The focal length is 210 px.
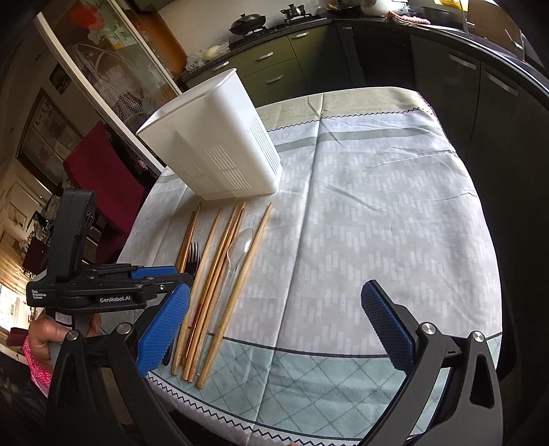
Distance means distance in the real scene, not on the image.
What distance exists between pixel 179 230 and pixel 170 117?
0.19 metres

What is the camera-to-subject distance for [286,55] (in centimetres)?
121.7

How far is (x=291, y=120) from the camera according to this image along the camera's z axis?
1.182ft

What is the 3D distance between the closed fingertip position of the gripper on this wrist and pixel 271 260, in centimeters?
9.7

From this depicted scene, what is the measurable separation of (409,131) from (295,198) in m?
0.20

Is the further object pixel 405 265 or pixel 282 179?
pixel 282 179

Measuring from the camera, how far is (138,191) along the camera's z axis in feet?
3.80

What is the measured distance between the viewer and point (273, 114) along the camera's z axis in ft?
1.32

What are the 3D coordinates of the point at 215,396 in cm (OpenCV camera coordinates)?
(-6.0, 17.8, 16.2)

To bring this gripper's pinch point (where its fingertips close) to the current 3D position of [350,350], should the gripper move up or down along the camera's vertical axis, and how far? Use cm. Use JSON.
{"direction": "down", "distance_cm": 6.9}

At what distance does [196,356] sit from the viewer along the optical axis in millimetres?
193

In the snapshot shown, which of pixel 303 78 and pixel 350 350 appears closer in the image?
pixel 350 350

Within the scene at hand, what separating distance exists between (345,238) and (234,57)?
65.26 inches

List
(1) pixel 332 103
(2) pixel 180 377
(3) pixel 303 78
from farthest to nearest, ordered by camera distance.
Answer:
(3) pixel 303 78
(1) pixel 332 103
(2) pixel 180 377

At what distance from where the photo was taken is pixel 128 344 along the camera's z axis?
58mm

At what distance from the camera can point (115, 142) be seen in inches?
39.24

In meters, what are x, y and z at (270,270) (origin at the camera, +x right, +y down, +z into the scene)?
(-0.003, 0.046, 0.220)

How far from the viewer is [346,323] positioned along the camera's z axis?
16.2cm

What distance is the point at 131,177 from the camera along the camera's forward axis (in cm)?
111.4

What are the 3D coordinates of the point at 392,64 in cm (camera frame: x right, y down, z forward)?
(63.6, -86.1, 73.2)

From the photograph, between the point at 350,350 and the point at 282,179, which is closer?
the point at 350,350

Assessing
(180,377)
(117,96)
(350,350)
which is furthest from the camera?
(117,96)

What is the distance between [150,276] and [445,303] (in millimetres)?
273

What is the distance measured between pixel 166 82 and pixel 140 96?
41.6 centimetres

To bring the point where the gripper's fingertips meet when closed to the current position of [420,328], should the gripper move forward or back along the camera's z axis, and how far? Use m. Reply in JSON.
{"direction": "back", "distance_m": 0.068}

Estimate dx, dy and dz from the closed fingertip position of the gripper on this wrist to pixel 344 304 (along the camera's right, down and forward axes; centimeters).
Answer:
(6.3, 3.3, 4.3)

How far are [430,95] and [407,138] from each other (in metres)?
0.79
